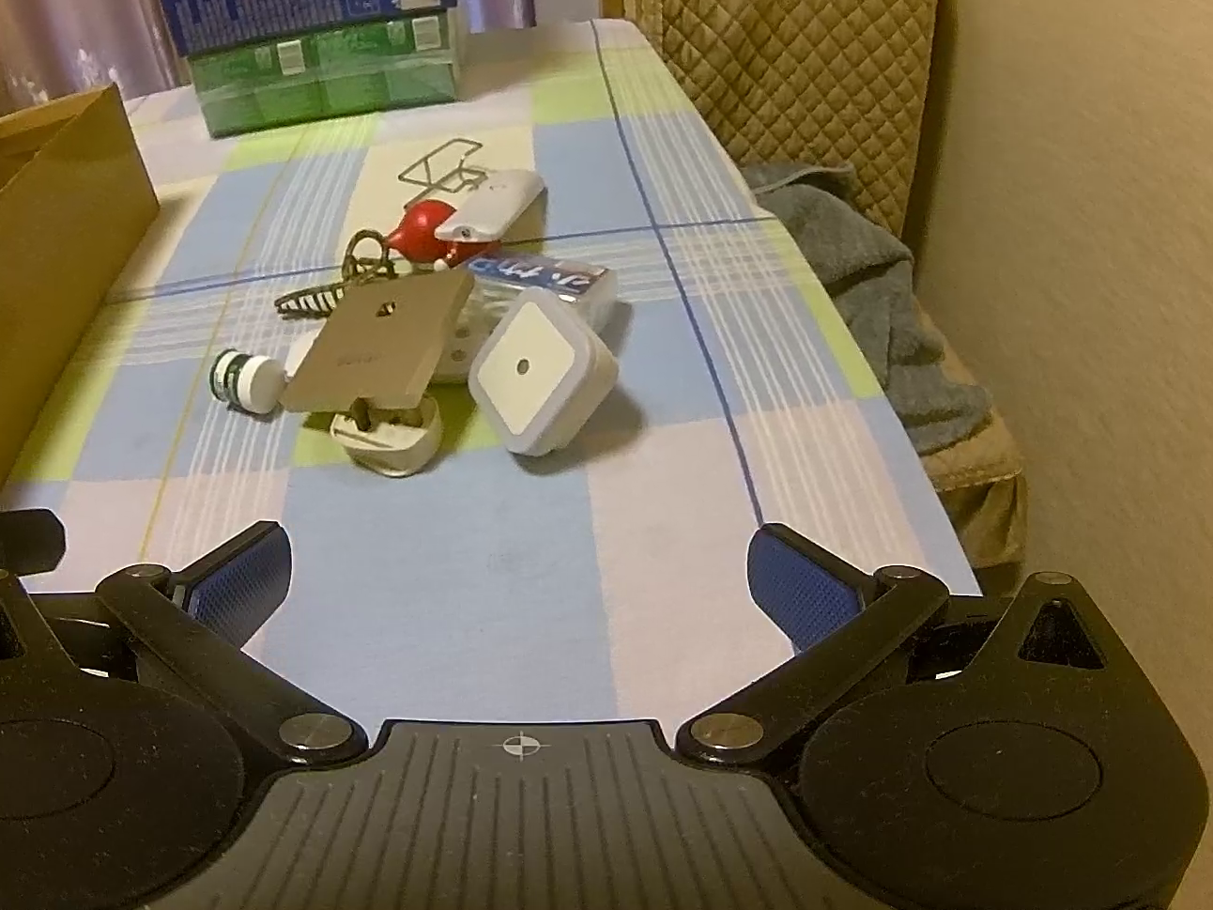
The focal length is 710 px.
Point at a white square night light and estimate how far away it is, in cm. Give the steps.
Position in the image: (536, 376)
Edges: (495, 429), (583, 317)
Span in the image = √((583 - 495)² + (429 - 317)²) = 142 px
Real span ≈ 6.8 cm
Depth = focal length · real span / span in the image = 710 · 6.8 / 142 = 34.0 cm
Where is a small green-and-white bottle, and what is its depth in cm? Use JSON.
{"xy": [247, 378], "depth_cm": 36.0}
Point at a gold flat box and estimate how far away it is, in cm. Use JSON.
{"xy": [380, 348], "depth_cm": 35.1}
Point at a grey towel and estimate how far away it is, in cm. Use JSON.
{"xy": [869, 293], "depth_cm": 75.3}
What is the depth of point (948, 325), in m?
0.940
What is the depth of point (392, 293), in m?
0.386
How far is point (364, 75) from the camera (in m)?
0.623
